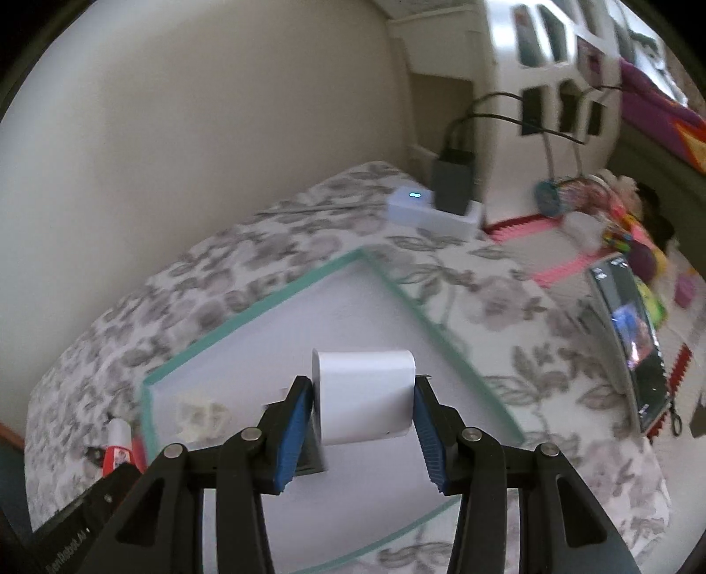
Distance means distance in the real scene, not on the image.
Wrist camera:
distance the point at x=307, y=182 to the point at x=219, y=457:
49 centimeters
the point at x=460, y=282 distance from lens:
26 centimeters
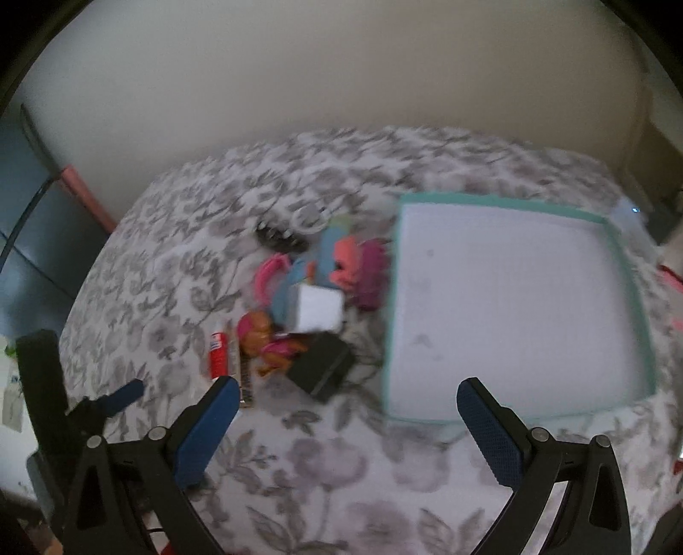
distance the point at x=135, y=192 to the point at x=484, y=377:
129 centimeters
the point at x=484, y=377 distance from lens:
19 centimeters
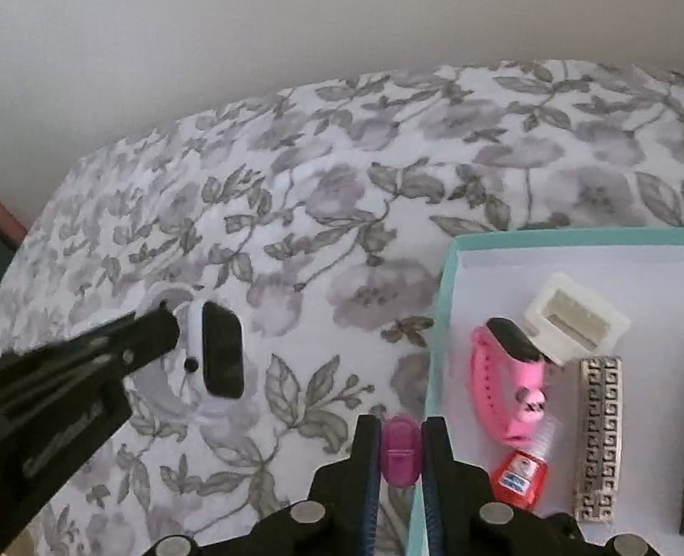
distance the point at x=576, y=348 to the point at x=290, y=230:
24 centimeters
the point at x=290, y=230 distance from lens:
36 centimeters
